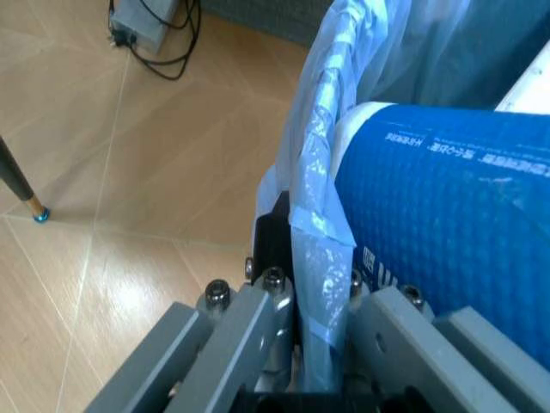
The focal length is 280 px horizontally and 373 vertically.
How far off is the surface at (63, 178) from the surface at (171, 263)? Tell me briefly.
Approximately 34.2 cm.

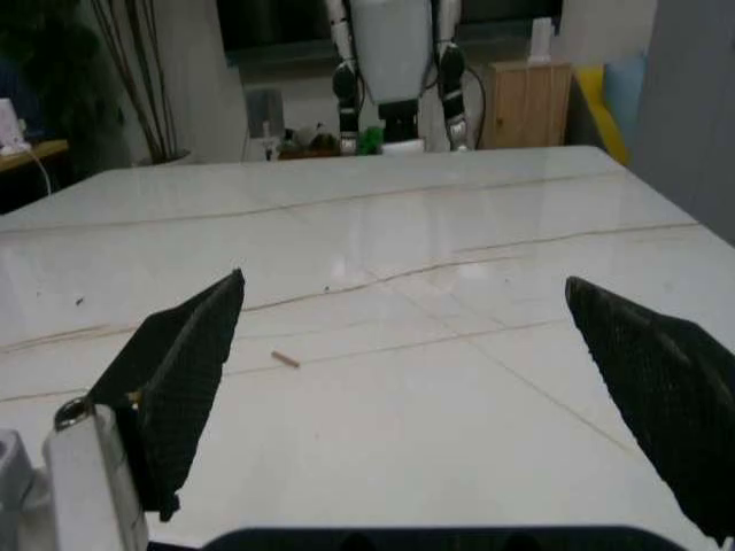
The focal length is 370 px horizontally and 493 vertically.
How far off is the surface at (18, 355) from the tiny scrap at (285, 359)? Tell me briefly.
Approximately 32.9 cm.

